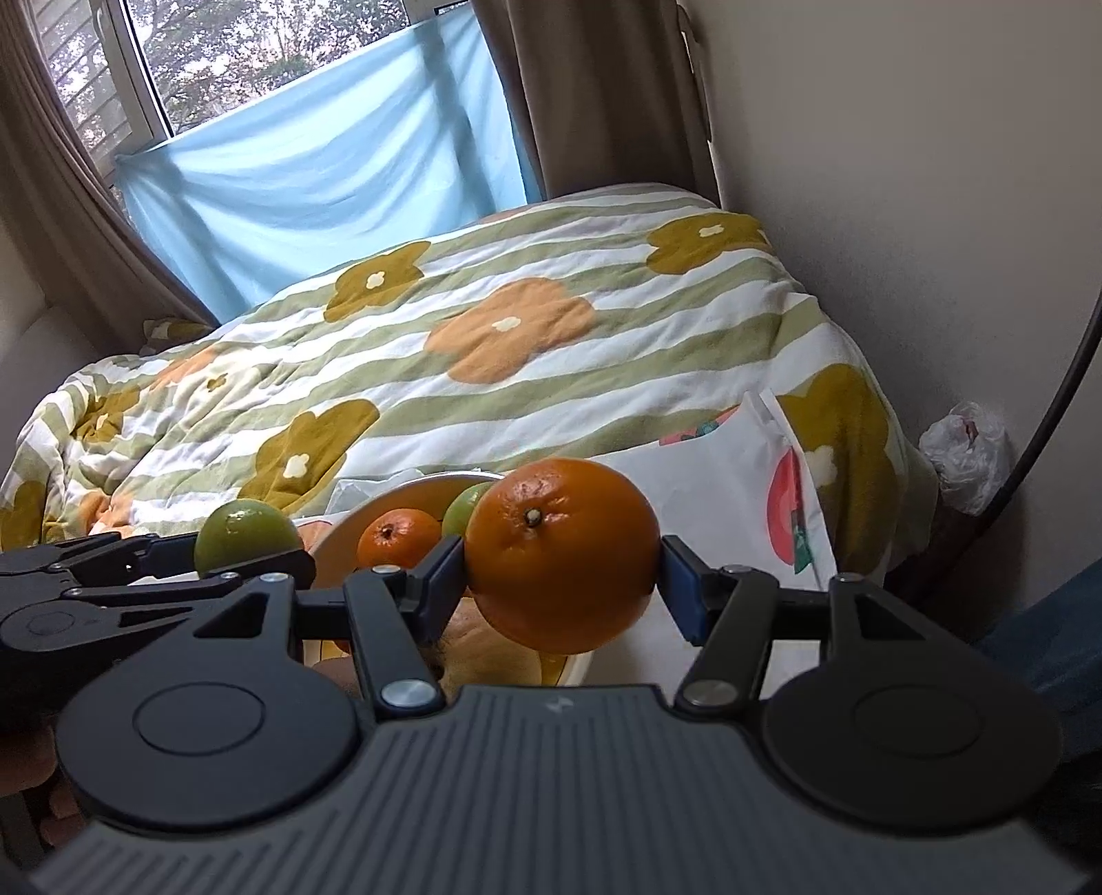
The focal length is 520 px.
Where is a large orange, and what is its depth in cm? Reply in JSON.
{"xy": [560, 545], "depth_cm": 11.7}
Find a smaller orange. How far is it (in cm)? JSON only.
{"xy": [403, 535], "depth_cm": 28.1}
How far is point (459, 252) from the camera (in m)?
1.085
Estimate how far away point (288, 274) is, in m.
1.470
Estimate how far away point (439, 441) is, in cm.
67.9
